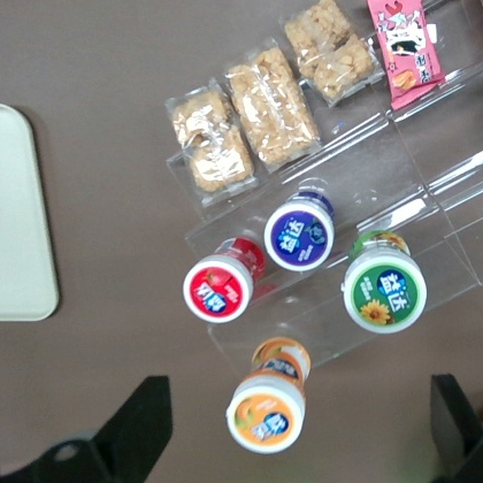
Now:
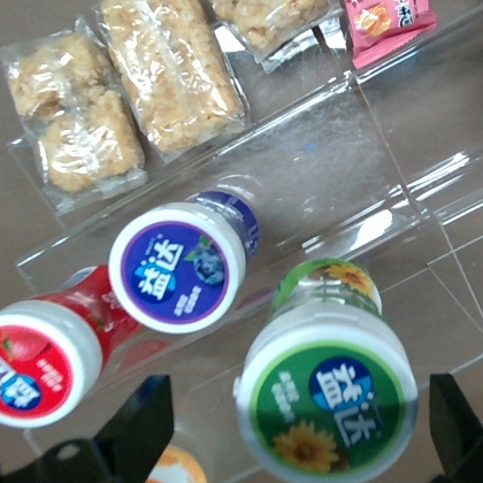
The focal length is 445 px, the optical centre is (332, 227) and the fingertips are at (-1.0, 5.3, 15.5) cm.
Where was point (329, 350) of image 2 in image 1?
[385, 267]
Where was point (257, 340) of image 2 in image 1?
[350, 266]
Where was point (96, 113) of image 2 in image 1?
[227, 141]
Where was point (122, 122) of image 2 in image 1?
[242, 146]
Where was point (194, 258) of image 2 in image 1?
[310, 230]
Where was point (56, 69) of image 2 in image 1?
[203, 114]
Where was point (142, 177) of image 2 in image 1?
[254, 182]
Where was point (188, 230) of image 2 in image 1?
[306, 215]
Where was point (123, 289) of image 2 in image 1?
[271, 247]
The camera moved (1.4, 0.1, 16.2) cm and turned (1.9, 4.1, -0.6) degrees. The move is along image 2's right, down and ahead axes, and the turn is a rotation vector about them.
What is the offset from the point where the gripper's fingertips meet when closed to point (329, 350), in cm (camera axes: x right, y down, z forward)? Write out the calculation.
In image 1: (385, 267)
Lens distortion: small
Without the rotation = (385, 267) rotated by (-1.9, -4.1, 0.6) degrees = (353, 282)
Disparity in y = 282 − 350 = -68 px
Pixels from centre = 282 − 227 = 55 px
Depth = (focal length × move down − pixels from centre × move ahead) / disparity = (445 × 0.1 − 55 × 16.2) / (-68) = (44.5 − 891) / (-68) = -846.5 / (-68) = 12.4 cm
Right of the camera = (x − centre x) × depth / focal length = (329 − 332) × 12.4 / 445 = -0.1 cm
Down from the camera = (y − centre y) × depth / focal length = (350 − 227) × 12.4 / 445 = 3.4 cm
From the fingertips = (right, down, depth) − fingertips = (-0.1, 3.4, 12.4) − (-1.0, 5.3, 15.5) = (0.9, -1.9, -3.1) cm
Would closing now pinch that exact spot? no
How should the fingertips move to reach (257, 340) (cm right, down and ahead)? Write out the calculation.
In image 1: (350, 266)
Lens distortion: small
Without the rotation = (350, 266) rotated by (-1.9, -4.1, 0.6) degrees = (318, 281)
Disparity in x = 318 − 257 = 61 px
Pixels from centre = 318 − 332 = -14 px
Depth = (focal length × move right − pixels from centre × move ahead) / disparity = (445 × 1.4 − (-14) × 16.2) / 61 = (623 − (-226.8)) / 61 = 849.8 / 61 = 13.9 cm
Right of the camera = (x − centre x) × depth / focal length = (257 − 332) × 13.9 / 445 = -2.3 cm
Down from the camera = (y − centre y) × depth / focal length = (340 − 227) × 13.9 / 445 = 3.5 cm
From the fingertips = (right, down, depth) − fingertips = (-2.3, 3.5, 13.9) − (-1.0, 5.3, 15.5) = (-1.3, -1.8, -1.6) cm
Would closing now pinch that exact spot? no
